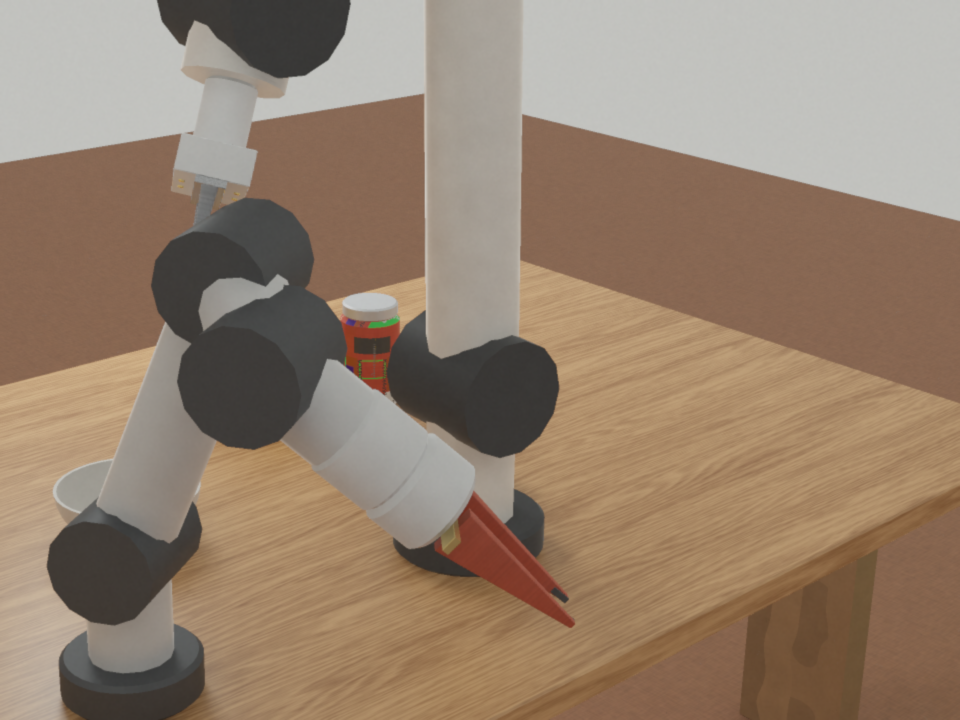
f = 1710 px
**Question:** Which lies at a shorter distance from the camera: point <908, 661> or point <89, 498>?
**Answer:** Point <89, 498>.

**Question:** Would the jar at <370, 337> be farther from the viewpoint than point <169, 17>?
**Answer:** Yes.

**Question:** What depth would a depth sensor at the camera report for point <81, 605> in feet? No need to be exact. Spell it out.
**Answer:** Four feet.

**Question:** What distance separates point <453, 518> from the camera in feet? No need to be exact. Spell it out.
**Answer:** Four feet.

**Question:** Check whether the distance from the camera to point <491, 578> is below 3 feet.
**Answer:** No.

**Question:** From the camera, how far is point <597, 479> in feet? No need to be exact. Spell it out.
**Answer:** Six feet.

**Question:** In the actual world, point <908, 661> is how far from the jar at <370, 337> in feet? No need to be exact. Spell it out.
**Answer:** Six feet.

